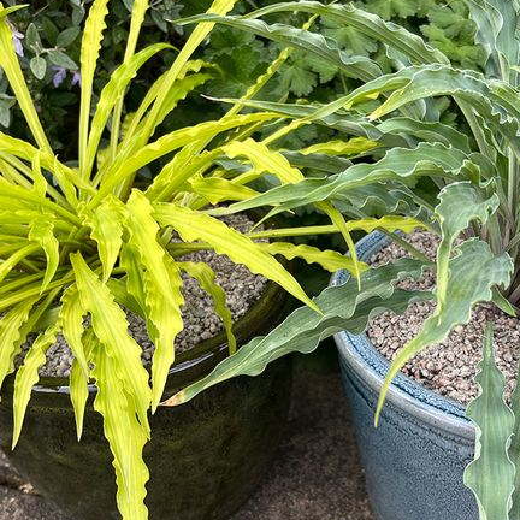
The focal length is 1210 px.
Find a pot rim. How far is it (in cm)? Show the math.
Location: (204, 348)
Endpoints: (9, 384), (281, 312)
Span in pixels = √((281 - 9)² + (384 - 312)²) = 281 px
Physical span ≈ 25.2 cm
Depth = focal length × physical span / span in pixels = 1210 × 25.2 / 281 = 108.5 cm
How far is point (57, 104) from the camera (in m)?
1.30
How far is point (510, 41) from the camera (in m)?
1.01
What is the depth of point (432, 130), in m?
0.98
